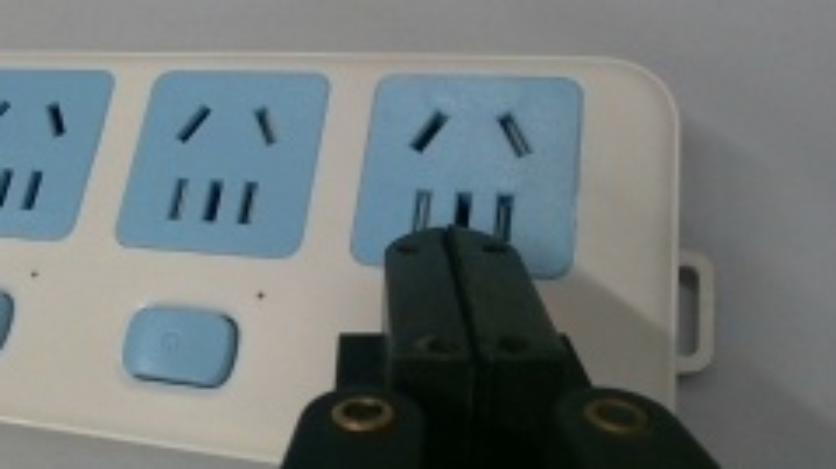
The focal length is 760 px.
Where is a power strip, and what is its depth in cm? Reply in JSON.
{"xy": [204, 243], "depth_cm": 12.6}
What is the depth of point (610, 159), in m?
0.12
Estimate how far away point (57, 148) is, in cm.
13.9
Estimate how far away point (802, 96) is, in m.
0.14
